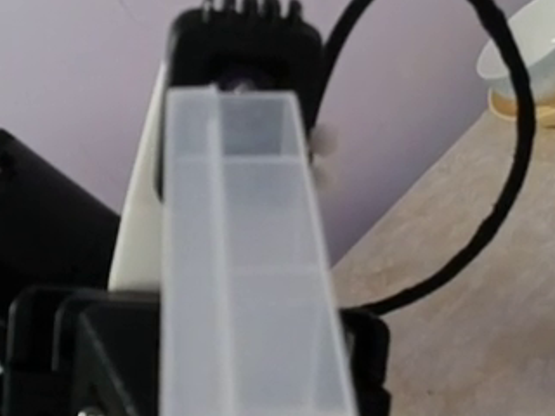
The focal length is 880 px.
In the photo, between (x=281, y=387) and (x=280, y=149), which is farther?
(x=280, y=149)

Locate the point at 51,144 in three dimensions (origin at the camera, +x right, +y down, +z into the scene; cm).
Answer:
(-20.0, -5.6, 76.9)

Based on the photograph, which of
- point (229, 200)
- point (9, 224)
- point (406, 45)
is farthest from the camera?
point (406, 45)

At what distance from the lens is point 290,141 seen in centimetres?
13.5

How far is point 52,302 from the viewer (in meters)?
0.22

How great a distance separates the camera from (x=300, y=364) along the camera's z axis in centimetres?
10.0

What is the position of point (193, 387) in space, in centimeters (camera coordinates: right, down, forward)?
(-0.9, 2.0, 9.7)

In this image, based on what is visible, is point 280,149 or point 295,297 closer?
point 295,297

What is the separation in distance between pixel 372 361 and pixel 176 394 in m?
0.15

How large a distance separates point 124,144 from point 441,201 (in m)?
0.28

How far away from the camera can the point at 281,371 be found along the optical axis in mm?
99

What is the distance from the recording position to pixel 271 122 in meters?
0.14

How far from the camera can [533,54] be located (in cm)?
72.9

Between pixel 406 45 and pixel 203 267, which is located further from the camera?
pixel 406 45

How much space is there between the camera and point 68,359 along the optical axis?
8.23 inches

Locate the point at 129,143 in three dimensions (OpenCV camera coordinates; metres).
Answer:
(-0.133, -0.059, 0.789)

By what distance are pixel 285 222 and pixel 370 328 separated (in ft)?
0.42

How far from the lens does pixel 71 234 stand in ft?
0.95

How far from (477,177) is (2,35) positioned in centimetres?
42.4

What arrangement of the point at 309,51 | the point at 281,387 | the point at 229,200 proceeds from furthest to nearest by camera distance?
1. the point at 309,51
2. the point at 229,200
3. the point at 281,387

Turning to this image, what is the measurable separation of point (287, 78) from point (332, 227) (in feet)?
2.14

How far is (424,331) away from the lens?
626mm

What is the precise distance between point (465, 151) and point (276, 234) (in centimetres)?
70.0
